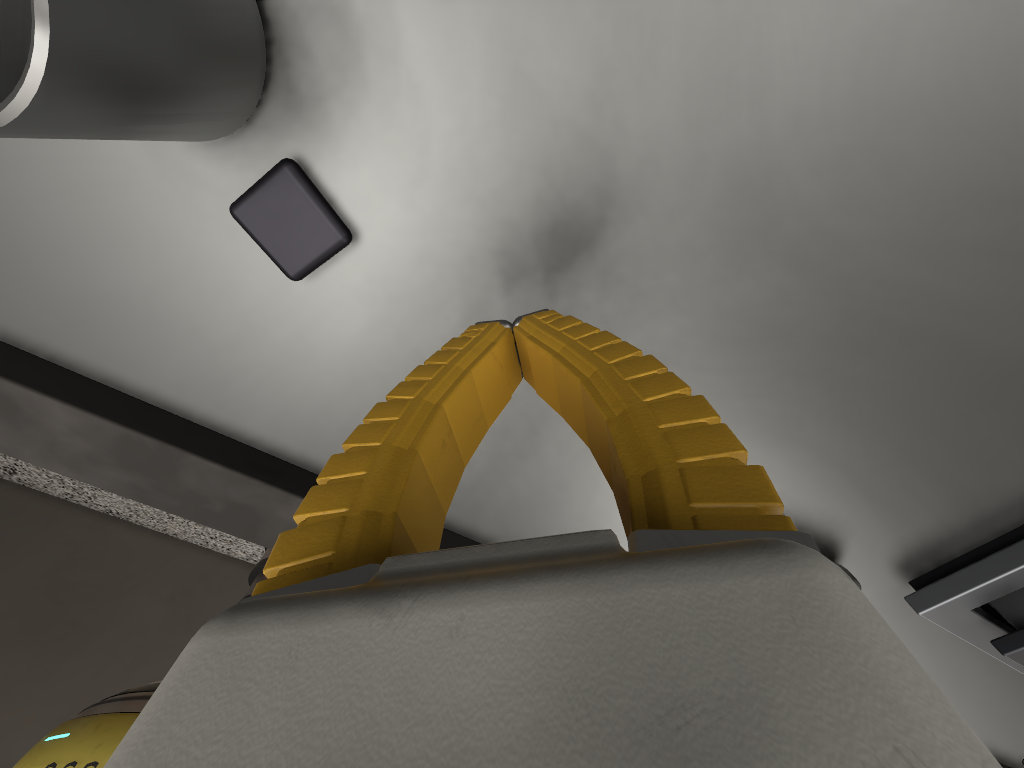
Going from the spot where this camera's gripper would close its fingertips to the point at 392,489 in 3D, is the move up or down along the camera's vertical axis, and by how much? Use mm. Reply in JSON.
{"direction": "down", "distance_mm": 40}

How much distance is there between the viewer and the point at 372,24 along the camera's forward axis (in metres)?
0.160

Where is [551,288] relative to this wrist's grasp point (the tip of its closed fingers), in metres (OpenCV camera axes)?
(0.020, -0.038, 0.048)

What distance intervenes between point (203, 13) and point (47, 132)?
62 mm

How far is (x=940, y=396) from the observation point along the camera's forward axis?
24.9 cm

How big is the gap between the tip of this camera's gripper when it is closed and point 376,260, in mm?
101

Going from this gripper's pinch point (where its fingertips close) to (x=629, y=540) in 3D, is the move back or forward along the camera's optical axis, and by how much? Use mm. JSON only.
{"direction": "back", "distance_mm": 108}

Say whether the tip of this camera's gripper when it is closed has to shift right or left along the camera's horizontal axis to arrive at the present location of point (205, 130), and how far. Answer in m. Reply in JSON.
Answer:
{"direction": "left", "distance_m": 0.131}

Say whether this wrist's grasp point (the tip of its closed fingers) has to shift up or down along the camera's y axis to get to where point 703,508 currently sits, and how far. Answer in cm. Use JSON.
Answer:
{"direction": "down", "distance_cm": 3.7}

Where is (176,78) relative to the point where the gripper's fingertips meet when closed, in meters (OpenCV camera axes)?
(-0.114, -0.085, -0.041)

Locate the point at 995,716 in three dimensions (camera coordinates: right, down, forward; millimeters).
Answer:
(624, 429, 492)

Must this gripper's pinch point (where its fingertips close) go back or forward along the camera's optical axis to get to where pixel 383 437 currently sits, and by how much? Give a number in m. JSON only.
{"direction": "back", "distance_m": 0.068}

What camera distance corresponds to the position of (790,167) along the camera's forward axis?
0.184 m

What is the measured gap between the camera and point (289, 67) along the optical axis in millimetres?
167

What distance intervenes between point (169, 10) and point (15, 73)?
0.257ft

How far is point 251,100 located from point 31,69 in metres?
0.087

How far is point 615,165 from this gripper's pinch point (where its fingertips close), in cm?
10.3

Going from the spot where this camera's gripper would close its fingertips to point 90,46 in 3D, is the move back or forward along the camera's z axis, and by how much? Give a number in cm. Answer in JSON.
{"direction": "back", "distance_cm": 6.9}

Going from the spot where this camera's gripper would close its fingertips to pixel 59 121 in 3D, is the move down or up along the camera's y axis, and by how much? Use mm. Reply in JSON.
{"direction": "up", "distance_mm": 58}

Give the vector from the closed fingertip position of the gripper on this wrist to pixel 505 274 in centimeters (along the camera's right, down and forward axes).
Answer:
(-0.6, -4.5, 4.4)
